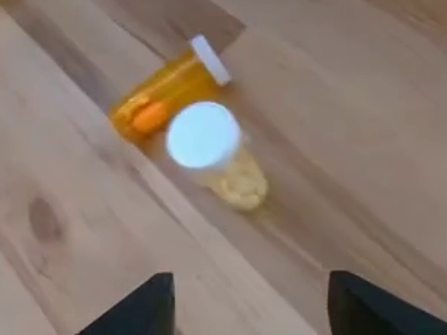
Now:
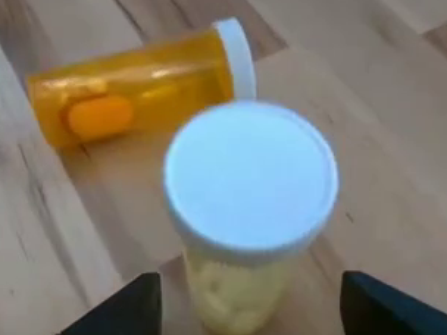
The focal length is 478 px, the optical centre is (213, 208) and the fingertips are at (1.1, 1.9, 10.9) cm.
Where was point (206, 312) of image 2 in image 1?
[231, 203]
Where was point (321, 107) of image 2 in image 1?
[275, 61]
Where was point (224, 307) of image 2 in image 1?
[238, 195]
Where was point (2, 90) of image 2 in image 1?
[94, 119]
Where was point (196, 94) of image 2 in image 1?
[196, 85]
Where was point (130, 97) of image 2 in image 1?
[162, 100]
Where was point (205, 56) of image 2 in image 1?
[193, 62]
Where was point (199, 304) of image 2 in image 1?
[227, 201]
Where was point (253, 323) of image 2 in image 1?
[258, 199]
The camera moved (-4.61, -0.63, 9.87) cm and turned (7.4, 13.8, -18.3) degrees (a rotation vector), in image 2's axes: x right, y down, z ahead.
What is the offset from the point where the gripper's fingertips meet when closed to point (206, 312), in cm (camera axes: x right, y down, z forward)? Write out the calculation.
Same point in image 1: (231, 203)
Lens distortion: small
Without the rotation = (231, 203) rotated by (-7.4, -13.8, 18.3) degrees = (107, 252)
Shift in x = 107 − 206 = -99 px
Pixels from centre = 107 − 213 = -106 px
Depth = (focal length × move right − pixels from centre × move ahead) ÷ shift = (478 × (-4.61) − (-106) × 9.87) ÷ (-99) = (-2203.58 − (-1046.22)) ÷ (-99) = -1157.36 ÷ (-99) = 11.7 cm
Right of the camera = (x − centre x) × depth ÷ focal length = (206 − 213) × 11.7 ÷ 478 = -0.2 cm
Down from the camera = (y − centre y) × depth ÷ focal length = (312 − 208) × 11.7 ÷ 478 = 2.5 cm
From the fingertips = (right, down, depth) − fingertips = (-0.2, 2.5, 11.7) − (1.1, 1.9, 10.9) = (-1.3, 0.6, 0.8) cm
Would closing now pinch that exact spot? yes
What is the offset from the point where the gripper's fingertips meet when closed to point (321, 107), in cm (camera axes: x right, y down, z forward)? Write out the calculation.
Same point in image 1: (275, 61)
Lens distortion: small
Without the rotation = (275, 61) rotated by (-7.4, -13.8, 18.3) degrees = (193, 135)
Shift in x = 193 − 321 = -128 px
Pixels from centre = 193 − 213 = -20 px
Depth = (focal length × move right − pixels from centre × move ahead) ÷ shift = (478 × (-4.61) − (-20) × 9.87) ÷ (-128) = (-2203.58 − (-197.4)) ÷ (-128) = -2006.18 ÷ (-128) = 15.7 cm
Right of the camera = (x − centre x) × depth ÷ focal length = (321 − 213) × 15.7 ÷ 478 = 3.5 cm
Down from the camera = (y − centre y) × depth ÷ focal length = (107 − 208) × 15.7 ÷ 478 = -3.3 cm
From the fingertips = (right, down, depth) − fingertips = (3.5, -3.3, 15.7) − (1.1, 1.9, 10.9) = (2.4, -5.2, 4.8) cm
Would closing now pinch that exact spot? no
